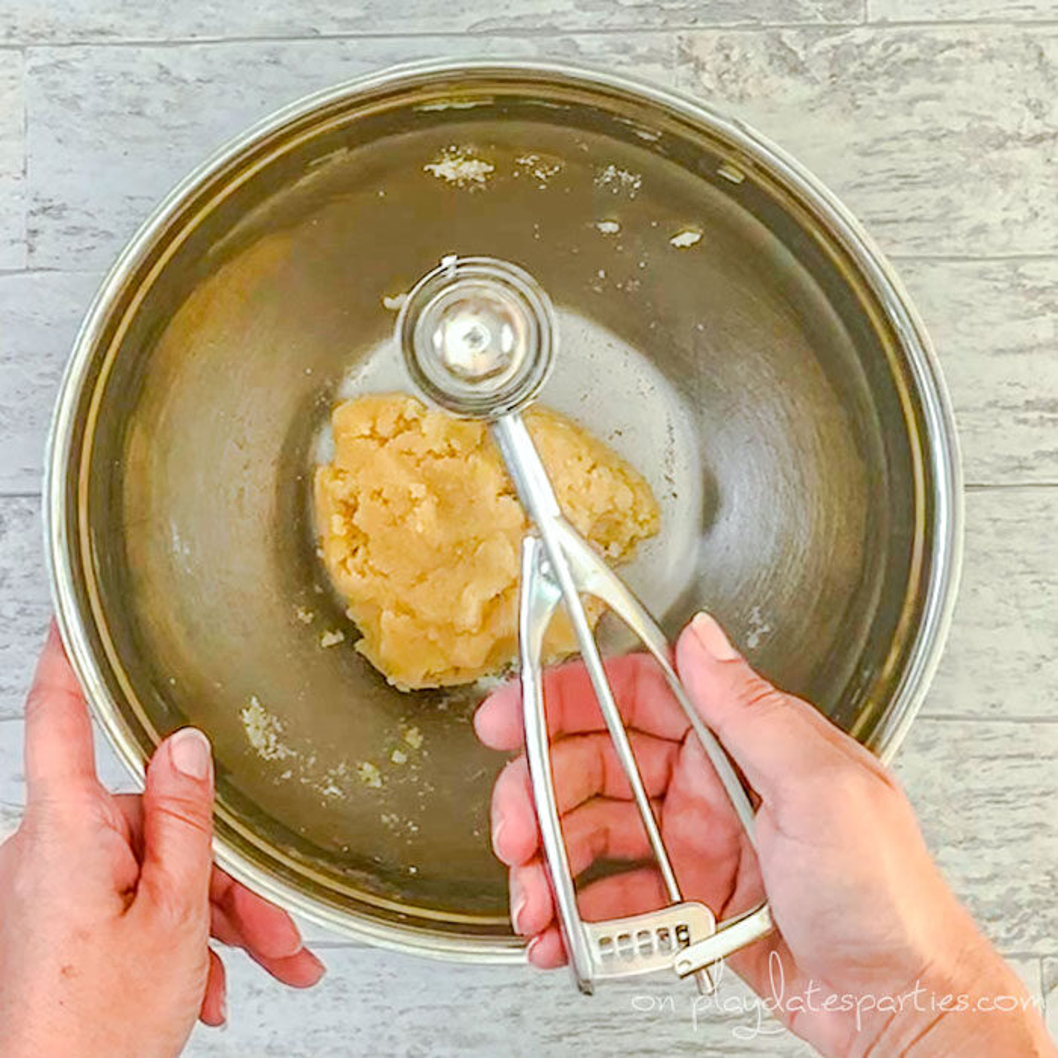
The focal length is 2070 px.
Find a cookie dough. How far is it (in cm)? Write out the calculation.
Location: (454, 534)
Edge pixels: (324, 558), (650, 494)
Apparent span = √((650 - 324)² + (558 - 494)²) = 332 px
Physical span ≈ 10.2 cm
Distance = focal length × physical span / apparent span = 2070 × 10.2 / 332 = 63.6 cm
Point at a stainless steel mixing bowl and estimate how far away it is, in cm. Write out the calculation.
Location: (644, 365)
Edge pixels: (62, 621), (894, 289)
Apparent span = √((894 - 62)² + (621 - 289)²) = 896 px
Physical span ≈ 26.8 cm
Distance = focal length × physical span / apparent span = 2070 × 26.8 / 896 = 61.9 cm
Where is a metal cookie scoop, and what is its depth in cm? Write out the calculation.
Location: (499, 378)
Edge pixels: (451, 257), (705, 989)
Apparent span = √((705 - 451)² + (989 - 257)²) = 775 px
Physical span ≈ 21.8 cm
Distance = focal length × physical span / apparent span = 2070 × 21.8 / 775 = 58.2 cm
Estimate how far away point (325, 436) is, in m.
0.65
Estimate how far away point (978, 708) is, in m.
0.68
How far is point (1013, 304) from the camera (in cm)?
68.0
